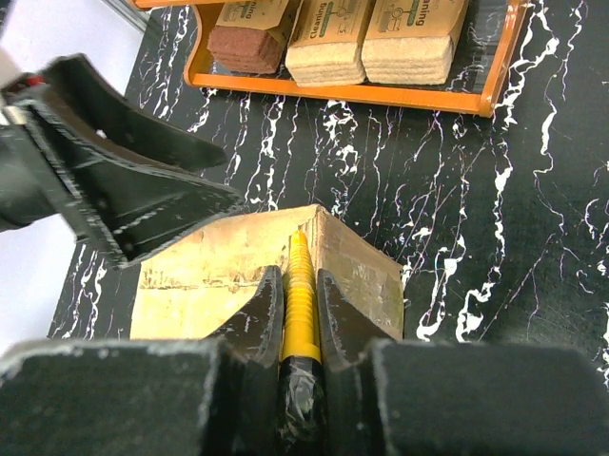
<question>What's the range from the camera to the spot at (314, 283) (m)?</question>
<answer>Depth: 0.13 m.</answer>
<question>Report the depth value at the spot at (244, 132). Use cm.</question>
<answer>The depth is 59 cm.</answer>
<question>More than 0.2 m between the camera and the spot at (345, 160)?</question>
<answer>yep</answer>
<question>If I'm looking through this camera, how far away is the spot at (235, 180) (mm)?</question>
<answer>The spot at (235, 180) sits about 572 mm away.</answer>
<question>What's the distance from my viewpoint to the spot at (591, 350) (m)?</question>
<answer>0.33 m, roughly.</answer>
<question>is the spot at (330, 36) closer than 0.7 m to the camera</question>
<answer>yep</answer>
